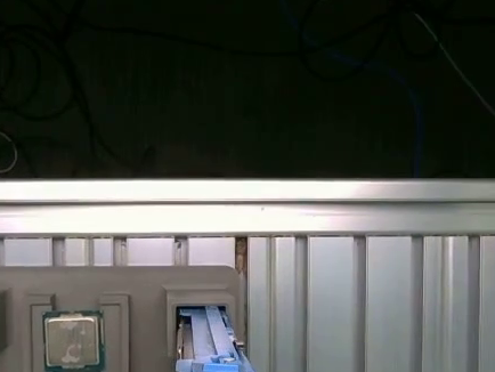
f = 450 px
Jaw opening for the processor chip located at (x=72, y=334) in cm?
Approximately 3.4 centimeters
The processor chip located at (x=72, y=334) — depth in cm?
Approximately 27.5 centimeters
